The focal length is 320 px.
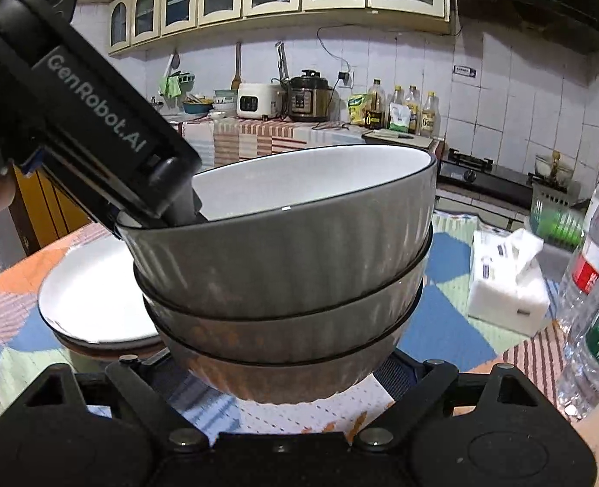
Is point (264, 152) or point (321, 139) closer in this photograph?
point (321, 139)

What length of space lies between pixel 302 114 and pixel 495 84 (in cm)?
100.4

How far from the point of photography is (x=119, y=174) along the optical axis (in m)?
0.07

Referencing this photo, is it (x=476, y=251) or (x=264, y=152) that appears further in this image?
(x=264, y=152)

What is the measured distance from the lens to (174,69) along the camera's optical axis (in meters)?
1.99

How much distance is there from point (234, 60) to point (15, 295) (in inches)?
76.09

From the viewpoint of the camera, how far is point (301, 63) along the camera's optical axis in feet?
5.36

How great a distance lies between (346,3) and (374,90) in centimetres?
47.2

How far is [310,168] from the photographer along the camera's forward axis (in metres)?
0.15

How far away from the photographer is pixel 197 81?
1.96m

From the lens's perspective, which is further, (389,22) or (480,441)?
(389,22)

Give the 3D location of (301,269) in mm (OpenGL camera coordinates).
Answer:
(0, -5, -64)

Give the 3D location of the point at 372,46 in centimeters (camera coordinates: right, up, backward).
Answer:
(38.9, 103.0, -143.4)

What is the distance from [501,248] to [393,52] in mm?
1478

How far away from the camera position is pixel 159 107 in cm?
218.9

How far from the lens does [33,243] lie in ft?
1.72

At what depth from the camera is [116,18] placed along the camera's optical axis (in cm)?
171.9
